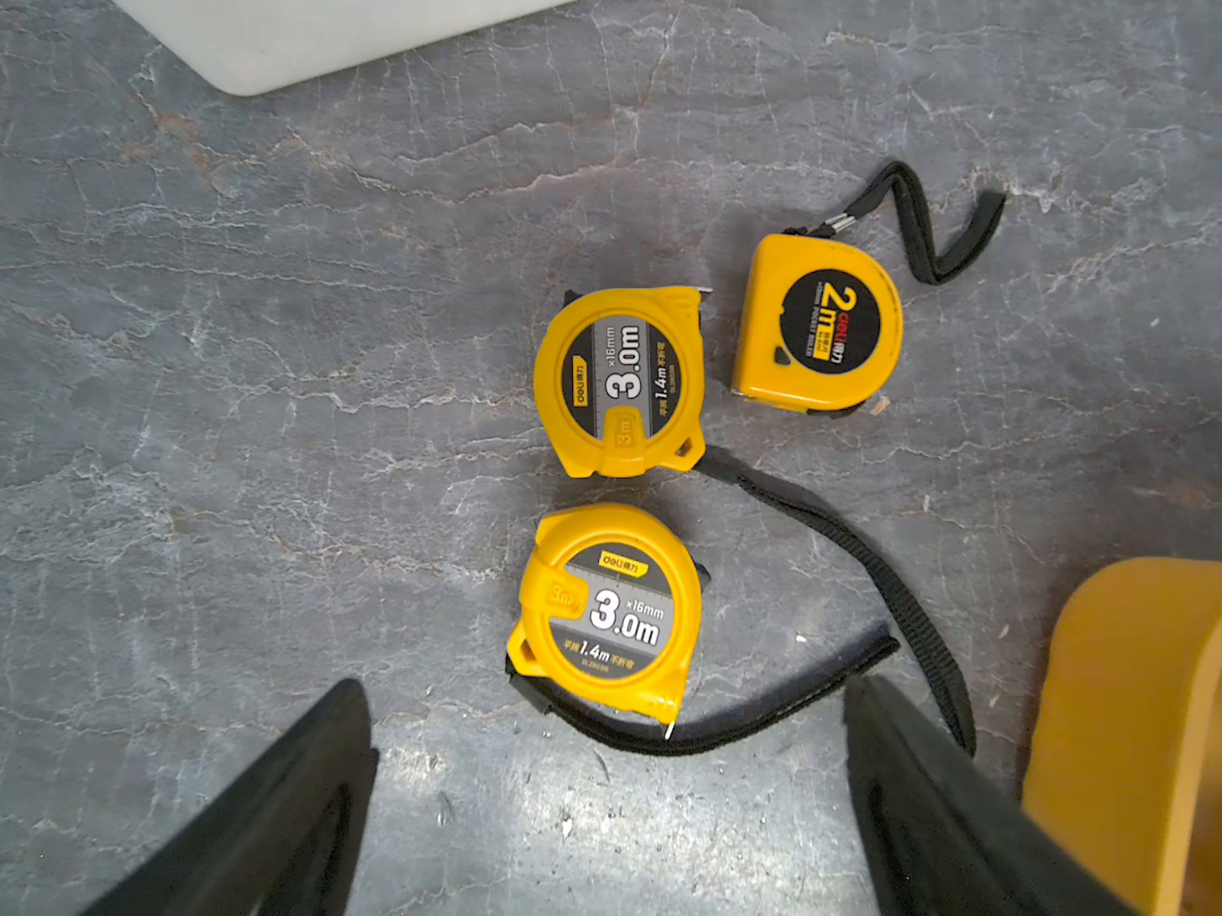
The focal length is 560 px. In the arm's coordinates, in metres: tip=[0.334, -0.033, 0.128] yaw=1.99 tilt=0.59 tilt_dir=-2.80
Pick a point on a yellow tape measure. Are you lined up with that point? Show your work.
Yellow tape measure: at (606, 630)
Spot straight below the gripper: (588, 600)
Error right in the picture: about 0.006 m
Error up in the picture: about -0.008 m
Picture right, in the arm's axes = (cos(yaw), sin(yaw)) = (cos(1.99), sin(1.99)) = (-0.407, 0.913)
Picture up, in the arm's axes = (-sin(yaw), cos(yaw)) = (-0.913, -0.407)
Move = error right * picture right + error up * picture up = 0.006 * (-0.407, 0.913) + (-0.008) * (-0.913, -0.407) = (0.005, 0.009) m
Target = tip + move = (0.334, -0.033) + (0.005, 0.009) = (0.339, -0.024) m
Length of the move = sqrt(0.005^2 + 0.009^2) = 0.010 m
Lined up (within 0.02 m)? 0.010 < 0.02, so yes
